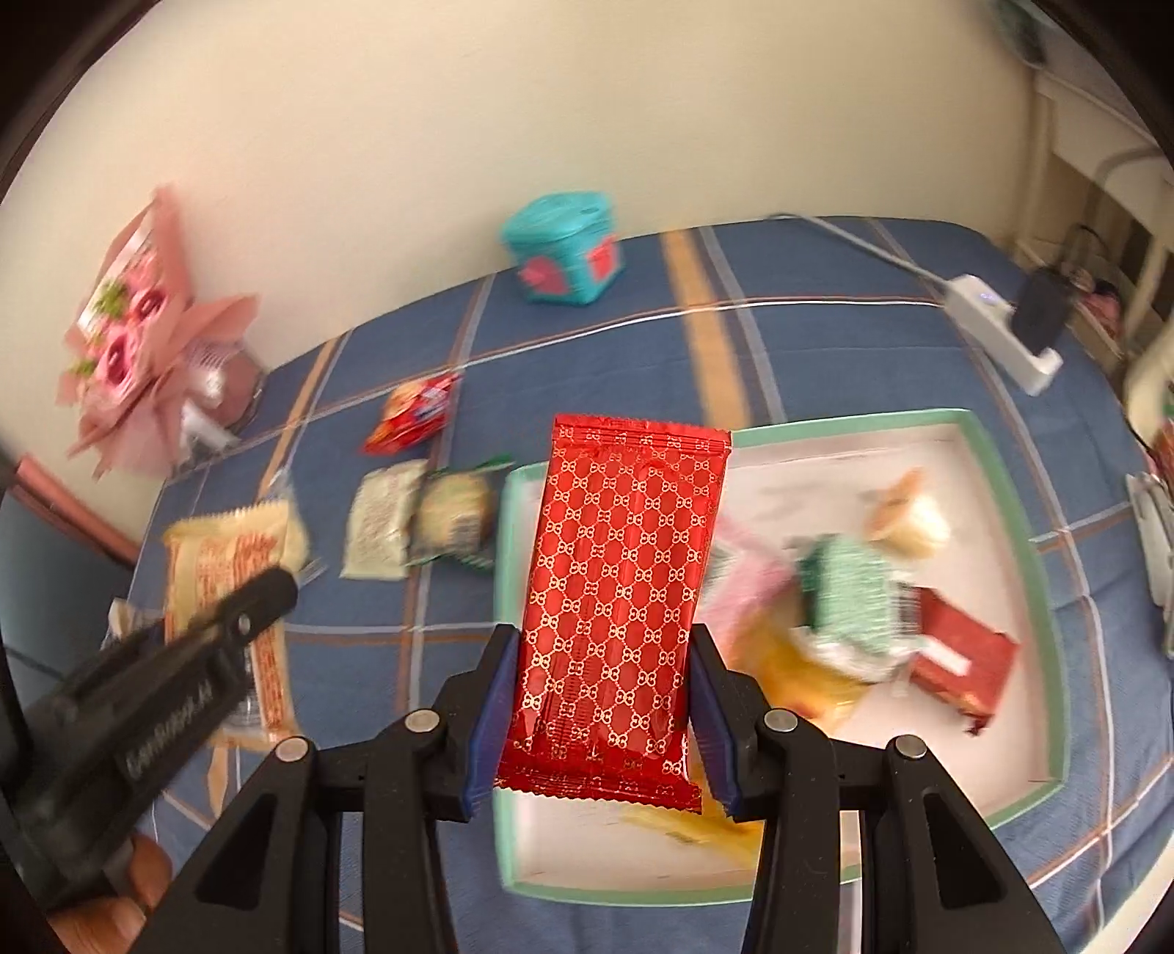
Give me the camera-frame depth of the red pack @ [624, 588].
The distance between the lens and the red pack @ [624, 588] is 11.2 cm.
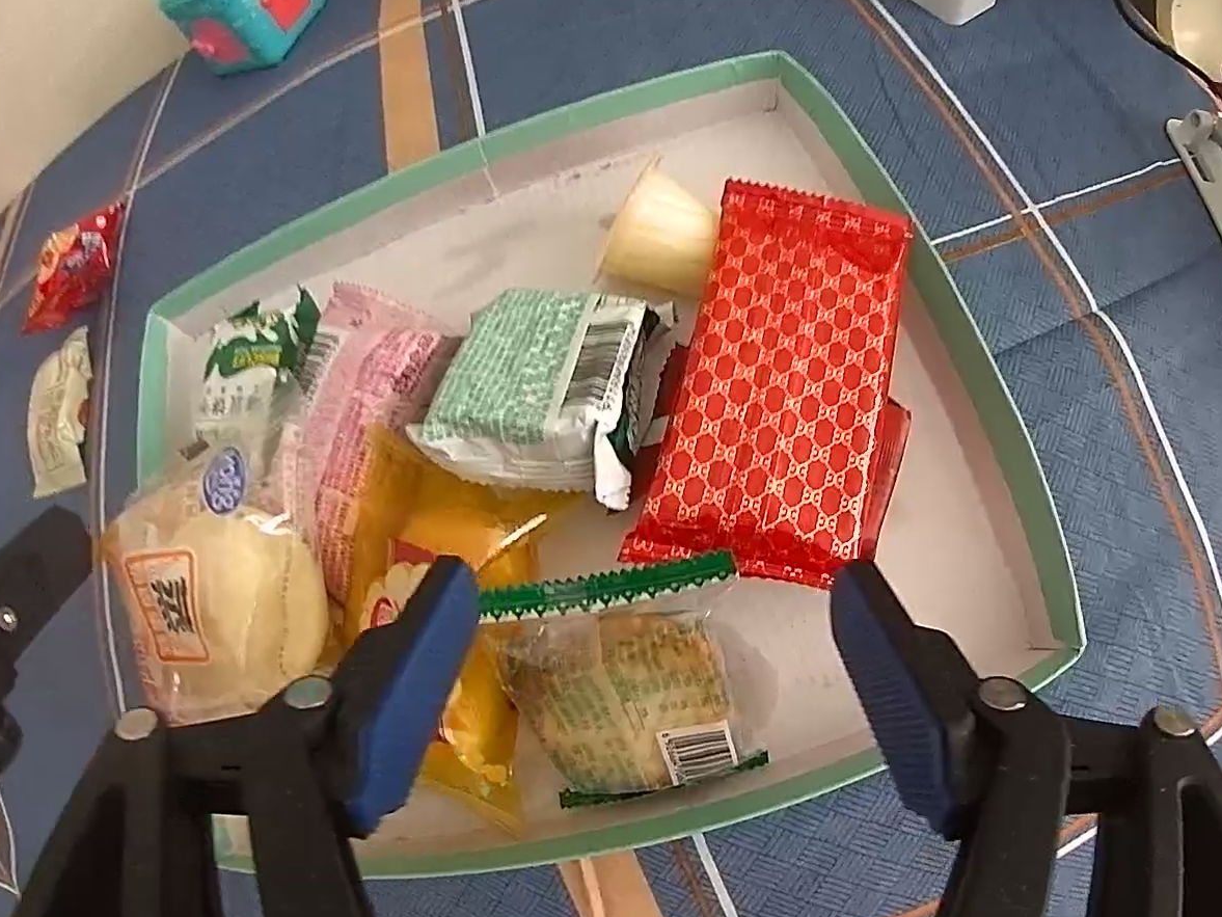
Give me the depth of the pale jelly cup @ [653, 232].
The distance between the lens and the pale jelly cup @ [653, 232] is 18.7 cm.
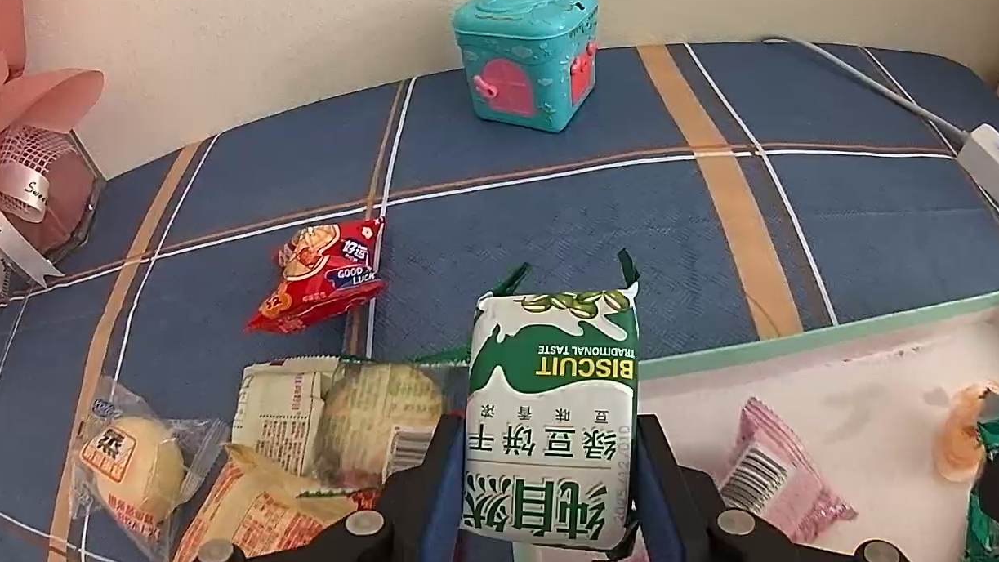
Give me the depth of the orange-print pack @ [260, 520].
The distance between the lens and the orange-print pack @ [260, 520] is 15.9 cm.
